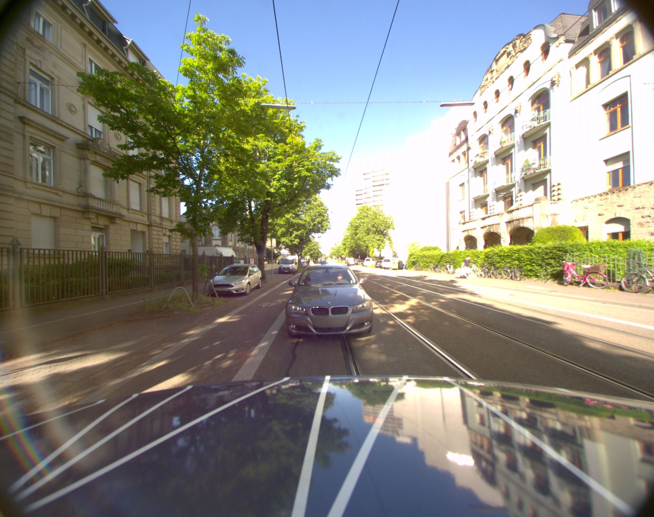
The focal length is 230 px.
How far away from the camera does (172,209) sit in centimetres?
2211

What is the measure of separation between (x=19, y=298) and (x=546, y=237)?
22.1 metres

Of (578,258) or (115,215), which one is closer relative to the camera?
(578,258)

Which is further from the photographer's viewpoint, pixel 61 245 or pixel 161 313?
pixel 61 245

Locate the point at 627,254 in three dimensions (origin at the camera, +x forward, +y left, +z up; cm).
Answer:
(964, -1254, 29)

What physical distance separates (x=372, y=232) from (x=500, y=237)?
989 inches

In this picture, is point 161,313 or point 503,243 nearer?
point 161,313

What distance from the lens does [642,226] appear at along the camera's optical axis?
1251 centimetres

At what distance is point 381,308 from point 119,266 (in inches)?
436

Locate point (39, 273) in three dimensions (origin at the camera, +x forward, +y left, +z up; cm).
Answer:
(776, 976, -43)

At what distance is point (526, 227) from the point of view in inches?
681

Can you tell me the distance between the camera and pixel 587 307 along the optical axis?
7.36m

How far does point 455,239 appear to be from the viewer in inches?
1191

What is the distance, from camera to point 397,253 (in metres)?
59.2

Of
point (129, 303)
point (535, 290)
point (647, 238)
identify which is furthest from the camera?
point (647, 238)

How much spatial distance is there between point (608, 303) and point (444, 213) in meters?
31.9

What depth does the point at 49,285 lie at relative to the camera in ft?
25.0

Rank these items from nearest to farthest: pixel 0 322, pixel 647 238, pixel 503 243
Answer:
pixel 0 322, pixel 647 238, pixel 503 243

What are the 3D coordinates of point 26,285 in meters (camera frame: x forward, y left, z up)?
(7.20, 9.47, -0.75)

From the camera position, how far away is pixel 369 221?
47.3 metres

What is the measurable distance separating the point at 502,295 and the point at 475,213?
18982mm

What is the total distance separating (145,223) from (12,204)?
7.96 m

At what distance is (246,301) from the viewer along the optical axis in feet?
33.9
